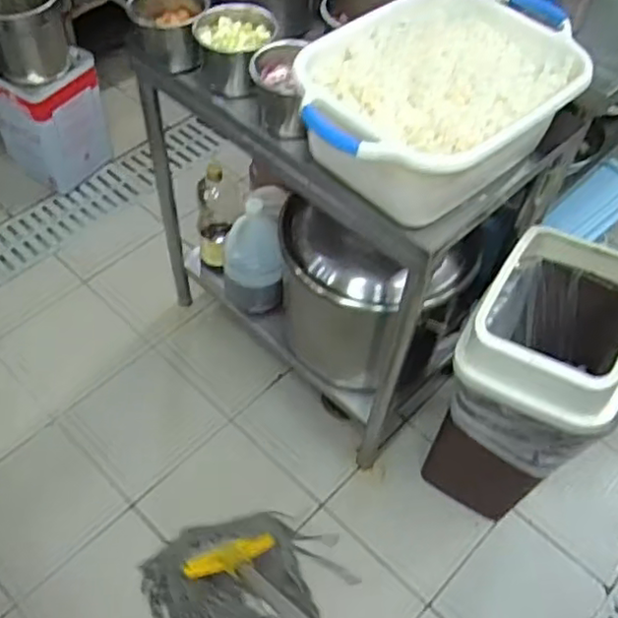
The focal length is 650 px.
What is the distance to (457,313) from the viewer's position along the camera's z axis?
4.479 ft

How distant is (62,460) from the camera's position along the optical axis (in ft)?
5.124

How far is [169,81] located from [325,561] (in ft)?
3.388

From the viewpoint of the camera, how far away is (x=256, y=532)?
4.652 ft

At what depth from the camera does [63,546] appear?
1.417m

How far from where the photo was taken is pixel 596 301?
4.177 ft

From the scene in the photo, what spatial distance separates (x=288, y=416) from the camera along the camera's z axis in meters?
1.626

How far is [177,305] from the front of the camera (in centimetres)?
182.0

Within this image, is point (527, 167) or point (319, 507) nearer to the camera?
point (527, 167)

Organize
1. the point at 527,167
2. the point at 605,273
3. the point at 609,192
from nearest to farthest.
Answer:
the point at 527,167 < the point at 605,273 < the point at 609,192

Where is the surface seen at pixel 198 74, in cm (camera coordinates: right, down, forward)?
(-20.0, -42.0, 118.7)

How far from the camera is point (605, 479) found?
1588 mm

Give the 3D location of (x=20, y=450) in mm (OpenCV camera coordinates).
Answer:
(-716, 350, 1573)

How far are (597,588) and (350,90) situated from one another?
3.949 feet

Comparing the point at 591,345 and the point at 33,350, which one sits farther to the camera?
the point at 33,350

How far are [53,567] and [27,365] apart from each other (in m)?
0.545

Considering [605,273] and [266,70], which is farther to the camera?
[605,273]

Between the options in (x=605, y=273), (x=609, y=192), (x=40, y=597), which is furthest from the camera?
(x=609, y=192)

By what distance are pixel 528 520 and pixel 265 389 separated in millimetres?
704

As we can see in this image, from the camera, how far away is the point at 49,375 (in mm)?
1678

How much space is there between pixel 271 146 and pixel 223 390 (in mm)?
747

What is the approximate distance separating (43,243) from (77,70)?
0.511m

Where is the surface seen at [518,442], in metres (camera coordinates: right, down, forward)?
(0.378, 0.242, 1.187)
